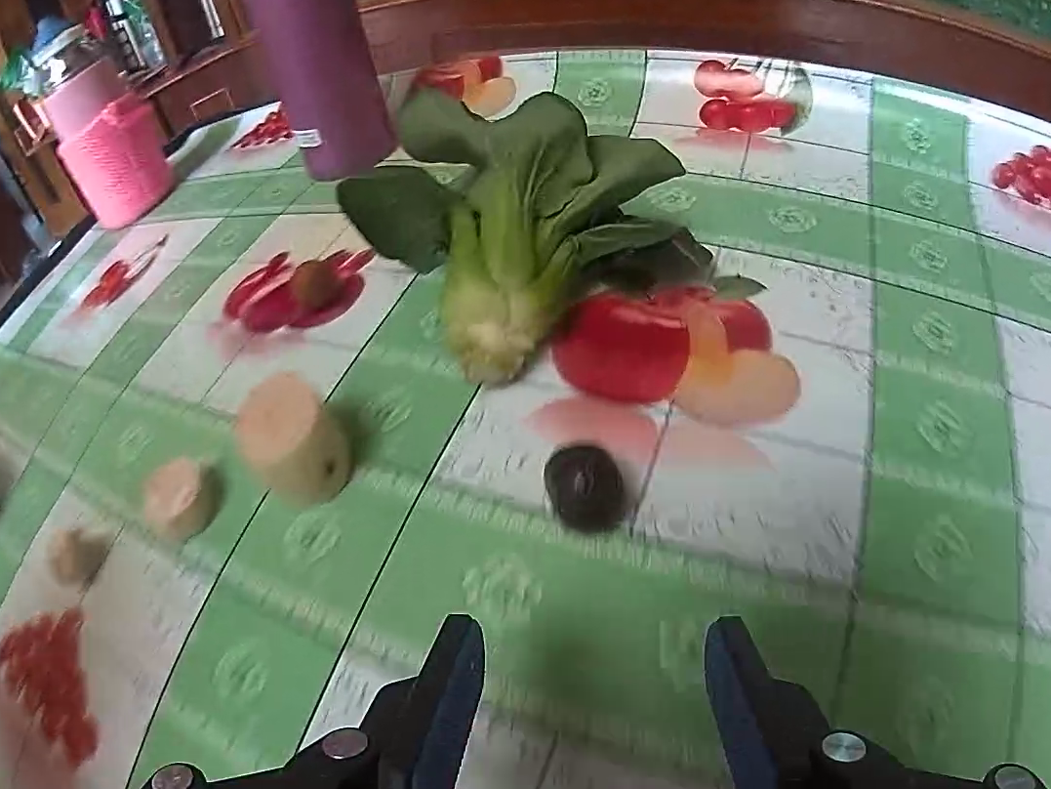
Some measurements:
1. Putting the purple tumbler at (301, 20) and the bok choy at (515, 235) in a lunchbox without changing their sideways order in the image, on which side does the bok choy at (515, 235) end up: right or left?
right
2. Shove the dark round fruit at (586, 489) away from the brownish kiwi-like fruit at (315, 281): does it go left or right in this picture?
right
3. Would shifting the bok choy at (515, 235) to the right, in the camera's view, reduce its clearance from the brownish kiwi-like fruit at (315, 281)?
no
4. If you're looking at the larger cylinder-shaped chunk at (296, 437) in the image and want to look at the dark round fruit at (586, 489) next, which way do you shift your gaze, right or left?
right
